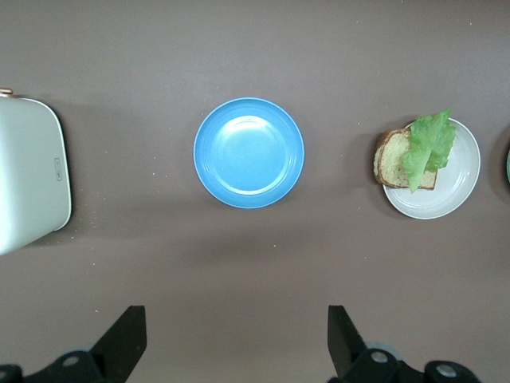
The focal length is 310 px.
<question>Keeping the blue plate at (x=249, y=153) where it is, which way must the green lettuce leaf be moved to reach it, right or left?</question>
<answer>left</answer>
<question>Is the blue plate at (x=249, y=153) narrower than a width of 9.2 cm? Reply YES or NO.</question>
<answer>NO</answer>
